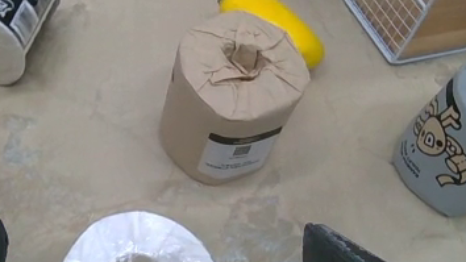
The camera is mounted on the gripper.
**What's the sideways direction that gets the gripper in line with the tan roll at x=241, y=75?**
right

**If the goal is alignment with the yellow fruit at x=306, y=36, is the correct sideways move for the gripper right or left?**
right

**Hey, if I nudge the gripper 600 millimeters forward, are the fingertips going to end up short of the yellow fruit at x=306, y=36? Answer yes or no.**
no

